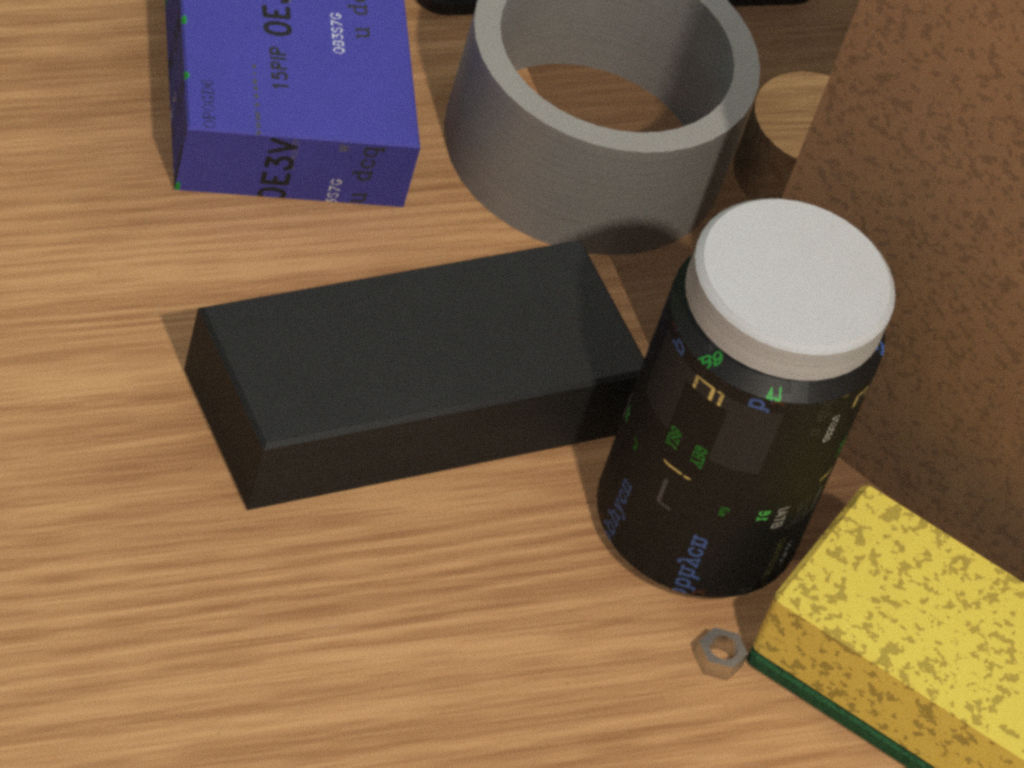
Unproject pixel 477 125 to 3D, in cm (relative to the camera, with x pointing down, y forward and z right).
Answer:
(-8.1, 117.8, -1.1)

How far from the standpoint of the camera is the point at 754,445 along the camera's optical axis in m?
1.048

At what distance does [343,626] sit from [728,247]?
15.6 cm

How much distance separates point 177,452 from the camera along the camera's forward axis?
3.614 feet

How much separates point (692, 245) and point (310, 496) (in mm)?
173

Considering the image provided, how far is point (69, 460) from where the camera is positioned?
3.579 ft

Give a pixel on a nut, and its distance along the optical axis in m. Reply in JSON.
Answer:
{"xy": [724, 644], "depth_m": 1.095}

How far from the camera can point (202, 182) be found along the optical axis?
3.824 feet

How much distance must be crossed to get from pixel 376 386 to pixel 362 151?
0.329ft

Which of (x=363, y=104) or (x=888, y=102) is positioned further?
(x=363, y=104)

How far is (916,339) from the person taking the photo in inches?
43.57

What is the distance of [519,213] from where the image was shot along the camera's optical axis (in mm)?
1183

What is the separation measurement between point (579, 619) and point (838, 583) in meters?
0.077

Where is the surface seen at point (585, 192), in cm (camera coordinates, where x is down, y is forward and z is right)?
(-6.0, 116.8, 2.3)

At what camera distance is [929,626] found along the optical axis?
1.075 metres

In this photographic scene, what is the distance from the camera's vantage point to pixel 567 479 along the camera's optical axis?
1127 millimetres

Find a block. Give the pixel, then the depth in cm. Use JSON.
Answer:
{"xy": [412, 372], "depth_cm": 109.9}

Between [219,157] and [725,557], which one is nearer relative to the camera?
[725,557]

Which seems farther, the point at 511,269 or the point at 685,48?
the point at 685,48
